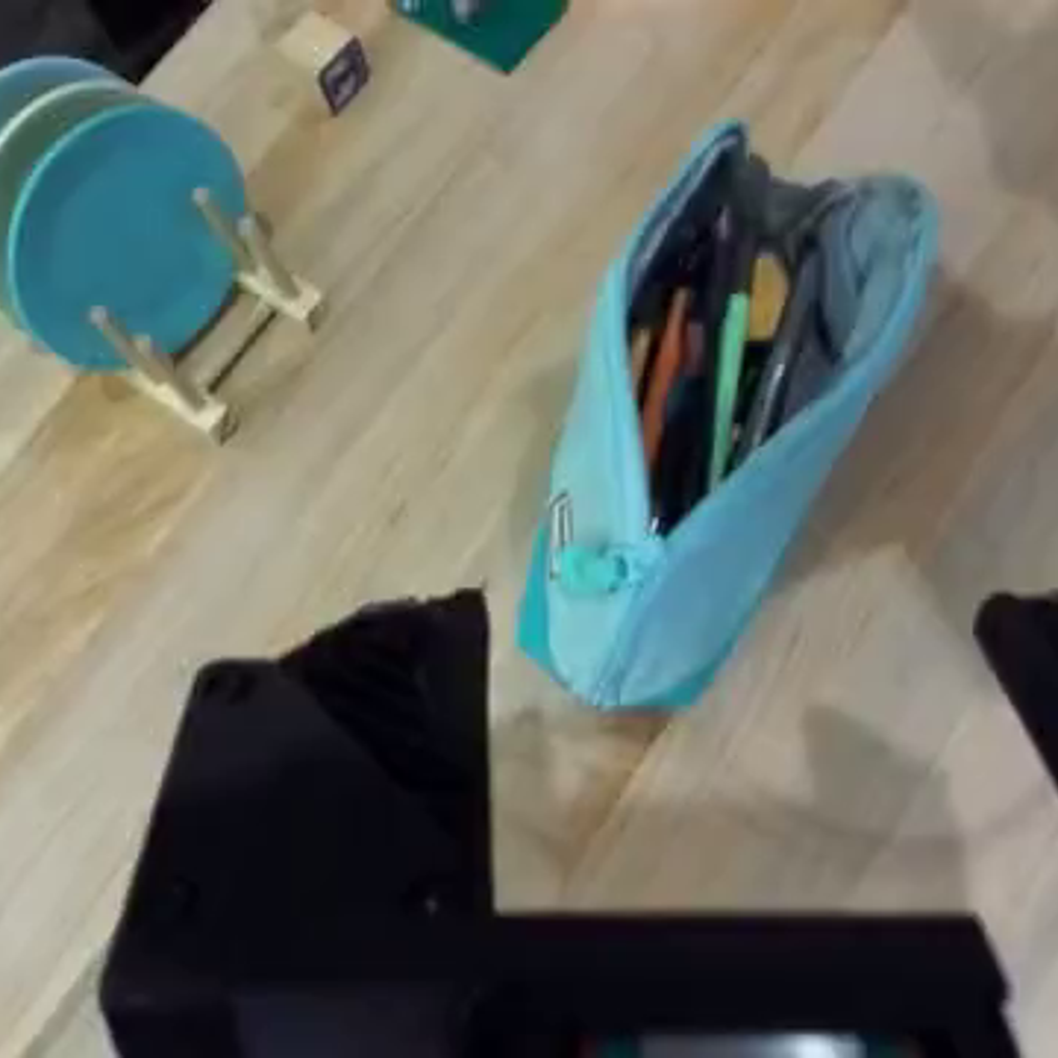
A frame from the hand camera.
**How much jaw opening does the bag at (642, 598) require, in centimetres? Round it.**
10 cm

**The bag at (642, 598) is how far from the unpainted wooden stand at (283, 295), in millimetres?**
236 mm

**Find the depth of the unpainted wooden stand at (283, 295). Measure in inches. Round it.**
19 in

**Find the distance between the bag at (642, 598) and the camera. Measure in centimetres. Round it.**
35 cm

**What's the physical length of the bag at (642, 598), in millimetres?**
227 mm

